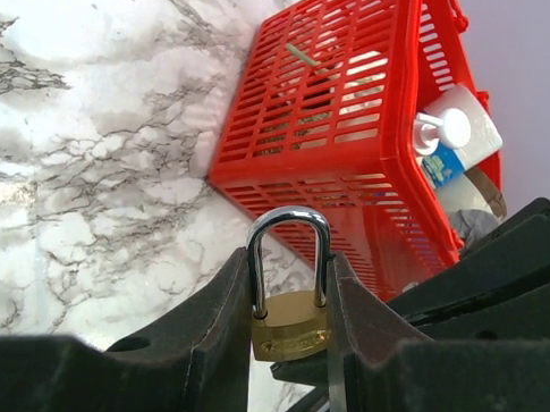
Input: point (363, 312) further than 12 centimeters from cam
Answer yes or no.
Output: no
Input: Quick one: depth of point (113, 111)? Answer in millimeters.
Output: 404 millimeters from the camera.
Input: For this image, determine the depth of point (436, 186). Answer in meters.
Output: Its depth is about 0.60 meters.
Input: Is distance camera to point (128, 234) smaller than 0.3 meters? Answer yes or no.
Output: no
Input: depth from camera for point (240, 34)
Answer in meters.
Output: Roughly 0.57 meters.
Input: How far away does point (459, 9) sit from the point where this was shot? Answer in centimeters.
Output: Somewhere near 53 centimeters.
